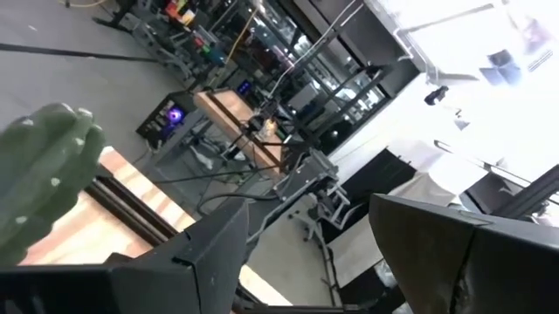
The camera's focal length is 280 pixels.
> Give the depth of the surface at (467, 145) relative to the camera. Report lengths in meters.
Approximately 4.272m.
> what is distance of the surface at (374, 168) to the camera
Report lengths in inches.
Approximately 182.1in.
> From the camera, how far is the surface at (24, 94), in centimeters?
Approximately 178.1cm.
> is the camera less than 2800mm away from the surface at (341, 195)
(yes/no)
No.
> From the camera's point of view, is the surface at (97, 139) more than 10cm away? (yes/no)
Yes.
